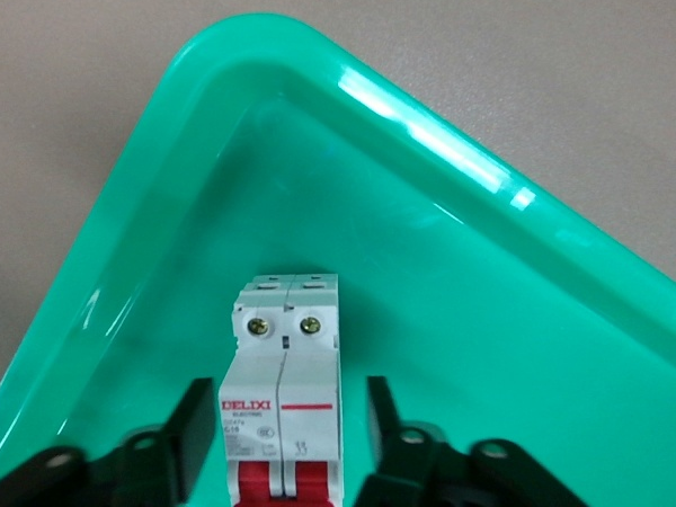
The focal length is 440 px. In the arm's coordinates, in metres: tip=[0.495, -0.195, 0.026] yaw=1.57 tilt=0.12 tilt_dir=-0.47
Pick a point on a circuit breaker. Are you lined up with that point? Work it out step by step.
Circuit breaker: pixel (284, 399)
Going straight down, the gripper lands at: (289, 397)
Error right in the image ~ 0.002 m
Error up in the image ~ 0.018 m
Image right, in the arm's axes = (cos(yaw), sin(yaw)) = (cos(1.57), sin(1.57)) = (0.001, 1.000)
Image up, in the arm's axes = (-sin(yaw), cos(yaw)) = (-1.000, 0.001)
Move = error right * image right + error up * image up = 0.002 * (0.001, 1.000) + 0.018 * (-1.000, 0.001) = (-0.018, 0.002) m
Goal = tip + move = (0.495, -0.195) + (-0.018, 0.002) = (0.477, -0.193) m
Length of the move = sqrt((-0.018)**2 + 0.002**2) = 0.018 m
Lined up (within 0.02 m)? 0.018 < 0.02, so yes
